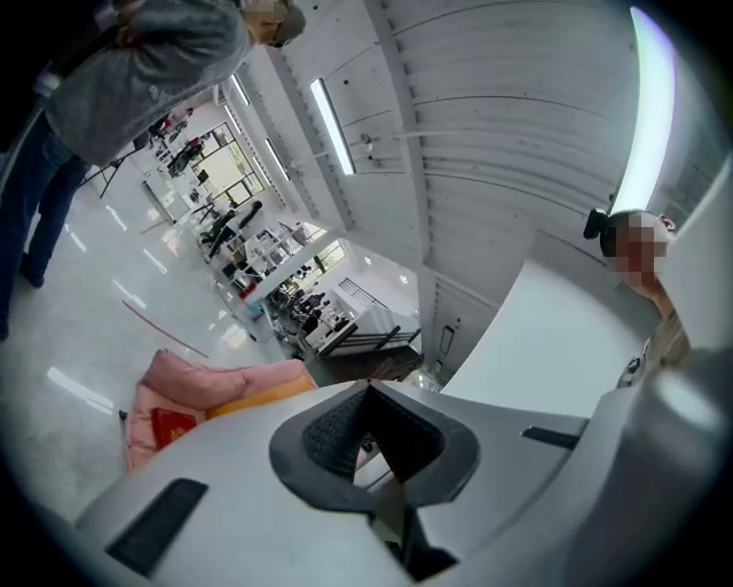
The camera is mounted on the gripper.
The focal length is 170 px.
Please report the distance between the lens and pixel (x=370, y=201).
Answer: 2684 mm.
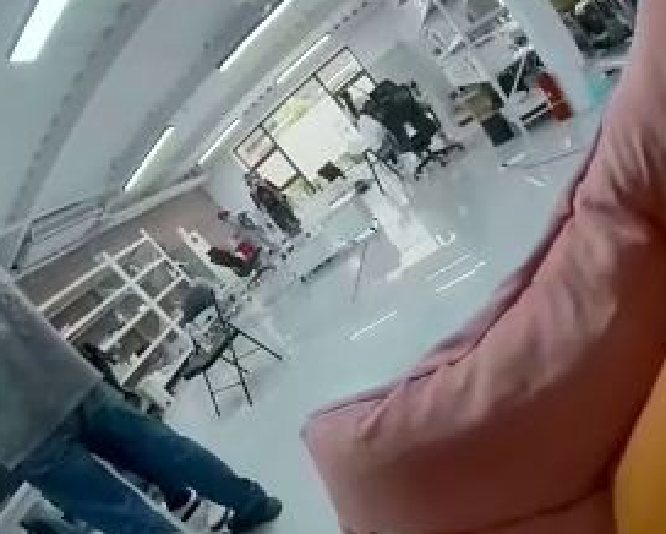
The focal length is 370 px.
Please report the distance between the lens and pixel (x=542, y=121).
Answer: 3115 mm.
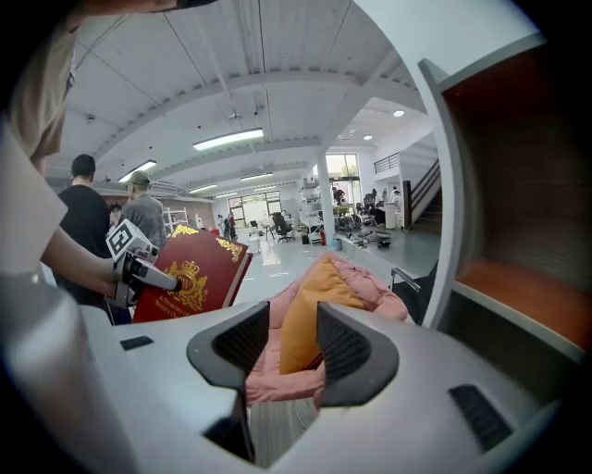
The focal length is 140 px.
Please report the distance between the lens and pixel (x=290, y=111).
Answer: 1968 mm.
